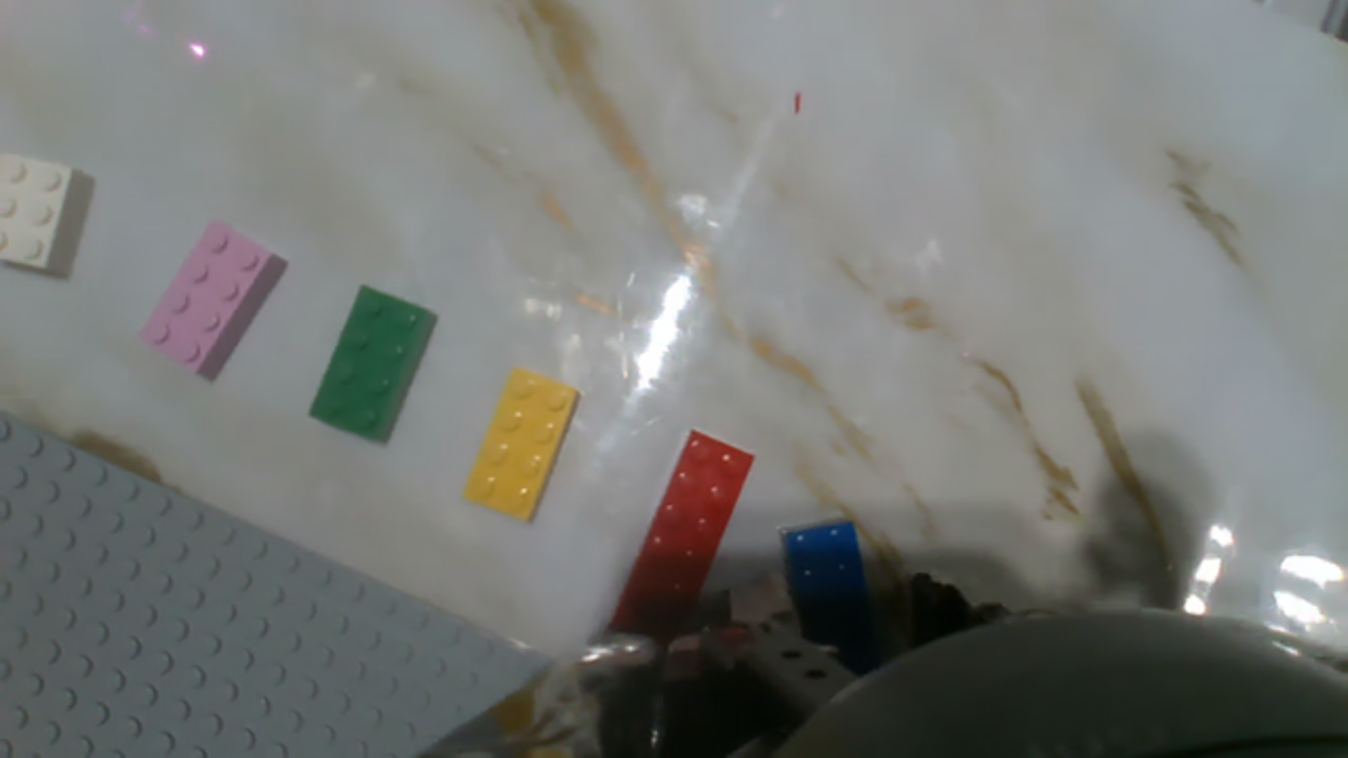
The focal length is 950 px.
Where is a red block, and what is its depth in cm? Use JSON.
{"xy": [658, 603], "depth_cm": 22.1}
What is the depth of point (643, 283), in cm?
22.8
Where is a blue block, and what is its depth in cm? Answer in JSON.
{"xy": [826, 569], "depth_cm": 20.8}
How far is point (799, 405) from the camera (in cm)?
22.8
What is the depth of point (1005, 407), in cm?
23.0
